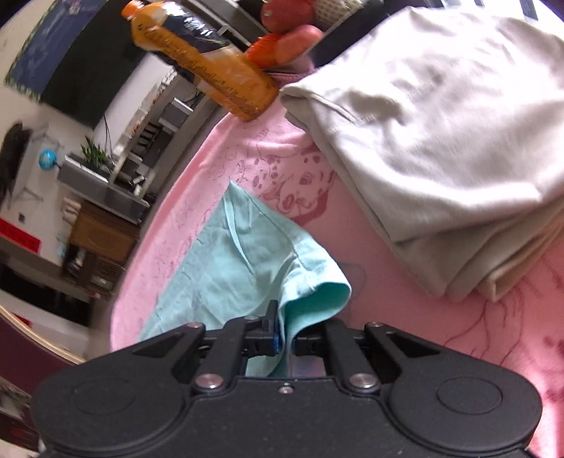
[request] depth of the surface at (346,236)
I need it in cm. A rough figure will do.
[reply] 20 cm.
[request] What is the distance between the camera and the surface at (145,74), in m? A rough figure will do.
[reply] 1.59 m.
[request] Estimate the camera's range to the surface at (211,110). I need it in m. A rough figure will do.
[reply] 2.02 m.
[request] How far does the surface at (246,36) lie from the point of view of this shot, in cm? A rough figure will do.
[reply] 166 cm.
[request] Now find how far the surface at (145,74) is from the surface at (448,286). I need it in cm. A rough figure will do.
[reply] 239 cm.
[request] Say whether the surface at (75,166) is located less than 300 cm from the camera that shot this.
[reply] Yes.
